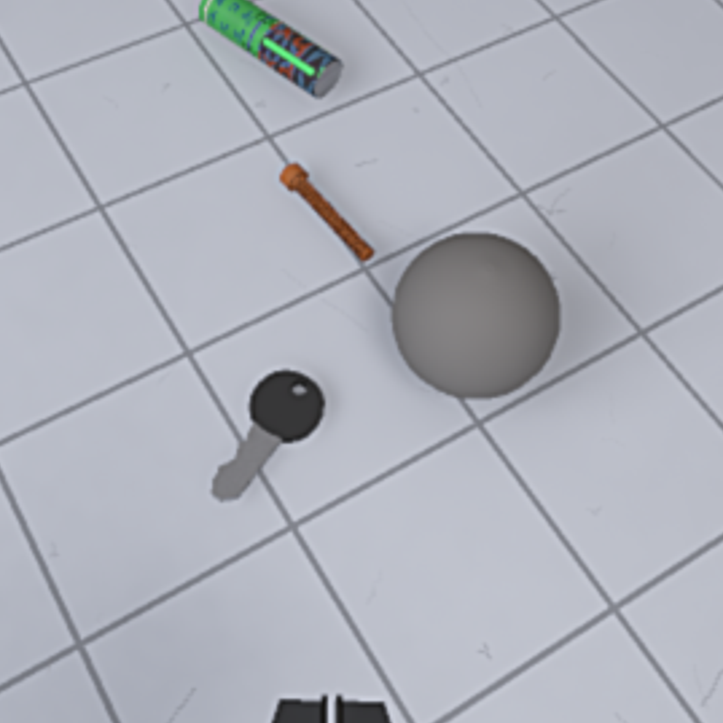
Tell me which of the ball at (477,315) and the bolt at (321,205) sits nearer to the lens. The ball.
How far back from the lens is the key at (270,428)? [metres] Around 0.277 m.
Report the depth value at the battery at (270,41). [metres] Around 0.331 m.
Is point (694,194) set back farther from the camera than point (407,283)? Yes.
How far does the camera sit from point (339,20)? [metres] Around 0.356 m.
